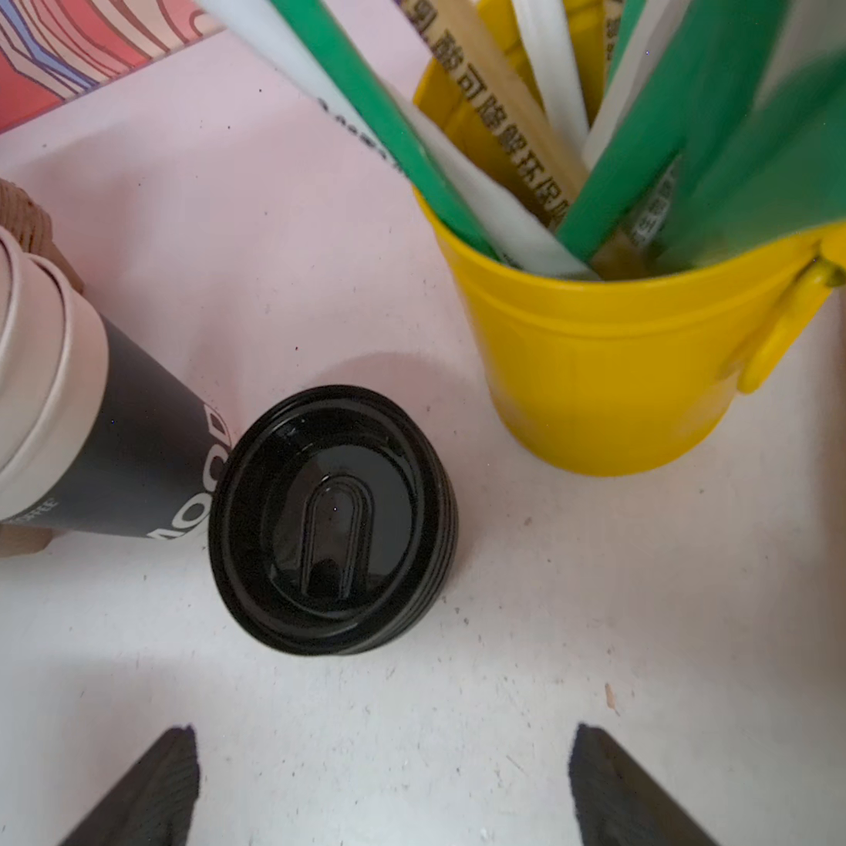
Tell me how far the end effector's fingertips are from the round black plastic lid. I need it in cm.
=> about 10.9 centimeters
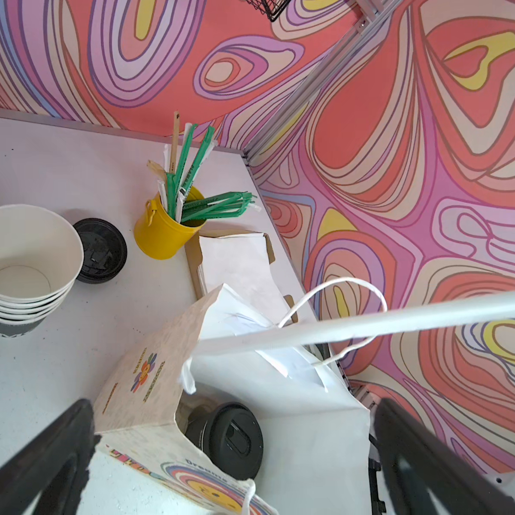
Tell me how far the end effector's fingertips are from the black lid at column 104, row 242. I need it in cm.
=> about 42.7 centimeters
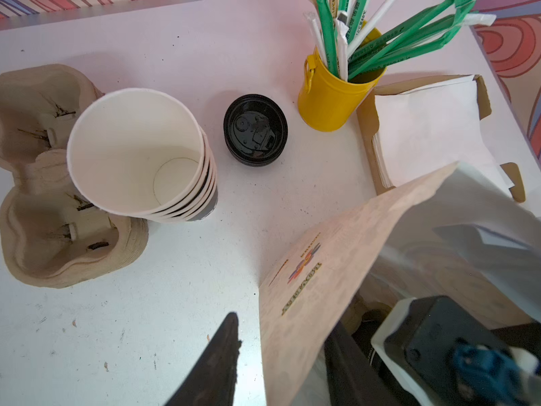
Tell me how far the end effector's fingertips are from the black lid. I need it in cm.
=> about 28.4 centimeters
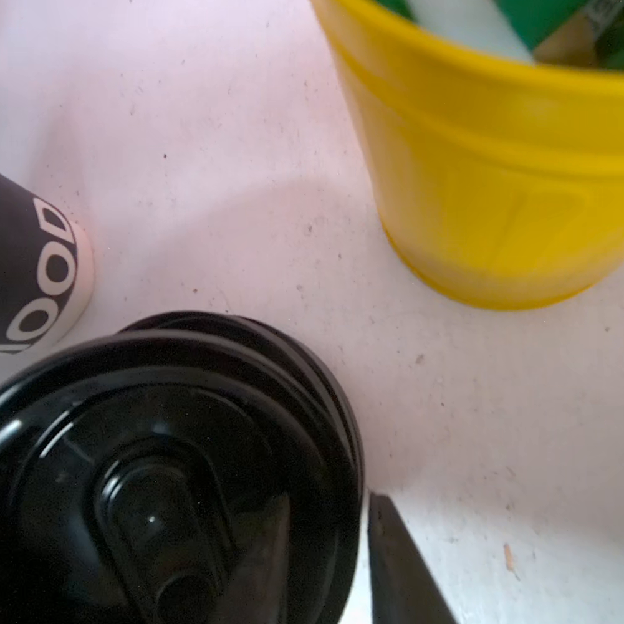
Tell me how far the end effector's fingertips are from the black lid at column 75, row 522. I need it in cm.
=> about 6.3 centimeters
